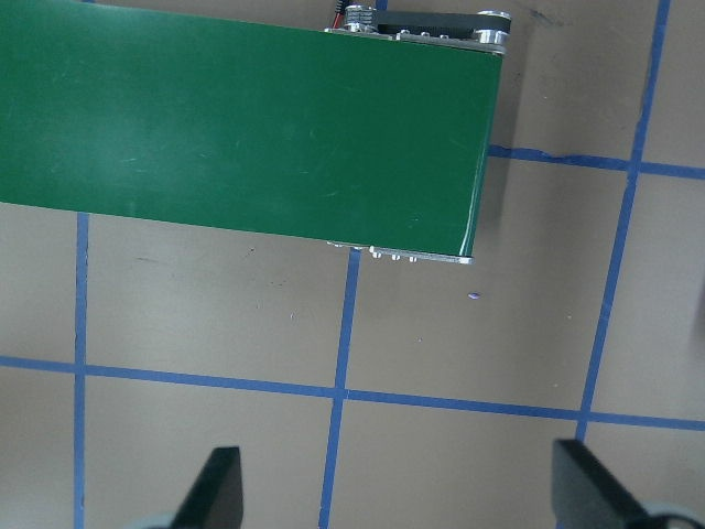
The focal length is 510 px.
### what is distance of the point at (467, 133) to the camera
37.3cm

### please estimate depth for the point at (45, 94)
36.6cm

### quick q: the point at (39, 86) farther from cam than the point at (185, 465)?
no

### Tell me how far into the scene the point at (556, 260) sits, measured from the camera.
46.5cm

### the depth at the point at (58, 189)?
37.6cm

